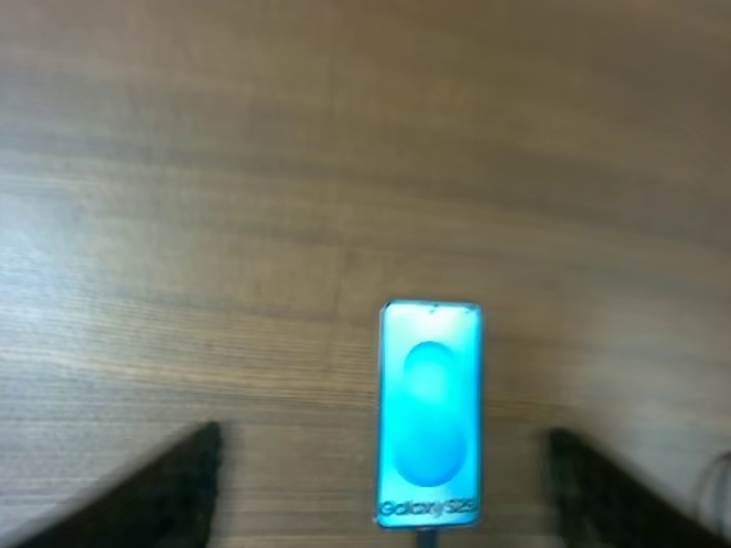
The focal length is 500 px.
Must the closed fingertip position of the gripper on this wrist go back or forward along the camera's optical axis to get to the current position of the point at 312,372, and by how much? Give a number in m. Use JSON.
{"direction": "forward", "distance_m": 0.228}

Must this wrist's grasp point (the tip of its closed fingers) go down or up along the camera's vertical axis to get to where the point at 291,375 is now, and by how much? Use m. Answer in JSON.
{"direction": "down", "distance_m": 0.031}

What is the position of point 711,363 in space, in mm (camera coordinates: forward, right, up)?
(384, 282, -73)

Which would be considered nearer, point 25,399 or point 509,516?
point 25,399

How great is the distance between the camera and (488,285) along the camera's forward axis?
35.6 centimetres

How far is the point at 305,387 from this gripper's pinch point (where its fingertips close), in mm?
233

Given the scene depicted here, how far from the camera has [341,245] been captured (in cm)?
33.9

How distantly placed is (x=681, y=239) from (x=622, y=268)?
6.6cm

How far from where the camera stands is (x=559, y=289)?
366 mm

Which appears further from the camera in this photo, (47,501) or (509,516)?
(509,516)

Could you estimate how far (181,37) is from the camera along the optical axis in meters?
0.340

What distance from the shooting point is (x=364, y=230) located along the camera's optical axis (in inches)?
13.55

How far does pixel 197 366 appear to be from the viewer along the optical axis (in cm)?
31.1

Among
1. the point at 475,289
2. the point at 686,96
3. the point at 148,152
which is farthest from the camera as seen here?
the point at 686,96

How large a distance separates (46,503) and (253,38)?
0.317 metres

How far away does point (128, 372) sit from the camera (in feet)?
0.994

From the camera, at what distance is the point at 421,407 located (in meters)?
0.325

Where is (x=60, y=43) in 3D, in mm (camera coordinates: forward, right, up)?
(324, -195, 148)

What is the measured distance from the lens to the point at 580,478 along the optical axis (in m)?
0.078

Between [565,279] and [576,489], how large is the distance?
1.029 ft

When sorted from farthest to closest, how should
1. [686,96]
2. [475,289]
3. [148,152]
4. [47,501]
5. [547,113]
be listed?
1. [686,96]
2. [547,113]
3. [475,289]
4. [148,152]
5. [47,501]

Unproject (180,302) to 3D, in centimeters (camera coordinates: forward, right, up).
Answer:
(31.4, -11.5, -1.8)

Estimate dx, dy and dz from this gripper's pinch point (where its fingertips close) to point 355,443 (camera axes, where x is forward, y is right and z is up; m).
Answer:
(0.226, -0.010, -0.076)

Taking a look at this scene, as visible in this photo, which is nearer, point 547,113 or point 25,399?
point 25,399

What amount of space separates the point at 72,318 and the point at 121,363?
0.039 meters

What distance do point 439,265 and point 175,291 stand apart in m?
0.175

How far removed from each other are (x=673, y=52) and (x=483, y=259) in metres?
0.274
